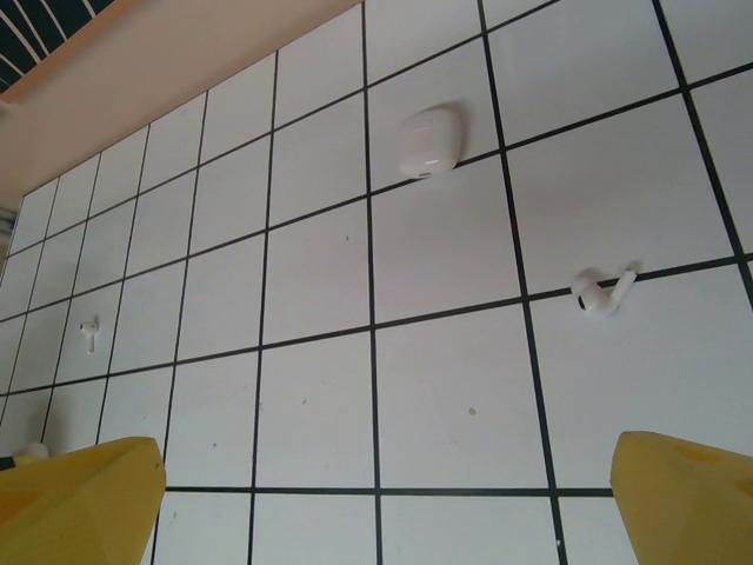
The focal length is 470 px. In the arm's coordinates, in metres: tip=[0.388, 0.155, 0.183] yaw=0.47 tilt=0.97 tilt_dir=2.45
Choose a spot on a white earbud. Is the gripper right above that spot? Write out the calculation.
White earbud: at (594, 299)
Where the gripper would land: (561, 468)
Error right in the picture ≈ 0.030 m
Error up in the picture ≈ 0.079 m
Picture right, in the arm's axes = (cos(yaw), sin(yaw)) = (cos(0.47), sin(0.47)) = (0.892, 0.453)
Picture up, in the arm's axes = (-sin(yaw), cos(yaw)) = (-0.453, 0.892)
Move = error right * picture right + error up * picture up = 0.030 * (0.892, 0.453) + 0.079 * (-0.453, 0.892) = (-0.009, 0.084) m
New position = tip + move = (0.388, 0.155) + (-0.009, 0.084) = (0.379, 0.239) m
Length of the move = sqrt((-0.009)^2 + 0.084^2) = 0.084 m
Lined up (within 0.02 m)? 0.084 >= 0.02, so no
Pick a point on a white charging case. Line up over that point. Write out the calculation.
White charging case: at (430, 135)
Where the gripper would land: (561, 468)
Error right in the picture ≈ -0.045 m
Error up in the picture ≈ 0.205 m
Picture right, in the arm's axes = (cos(yaw), sin(yaw)) = (cos(0.47), sin(0.47)) = (0.892, 0.453)
Picture up, in the arm's axes = (-sin(yaw), cos(yaw)) = (-0.453, 0.892)
Move = error right * picture right + error up * picture up = -0.045 * (0.892, 0.453) + 0.205 * (-0.453, 0.892) = (-0.133, 0.162) m
New position = tip + move = (0.388, 0.155) + (-0.133, 0.162) = (0.255, 0.317) m
Length of the move = sqrt((-0.133)^2 + 0.162^2) = 0.210 m
Already lined up (within 0.02 m)? 0.210 >= 0.02, so no
